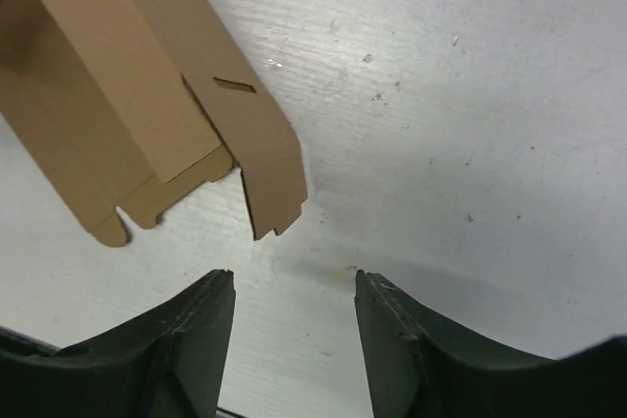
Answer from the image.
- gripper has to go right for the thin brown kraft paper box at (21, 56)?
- no
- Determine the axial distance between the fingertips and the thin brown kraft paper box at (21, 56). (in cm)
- 12.0 centimetres
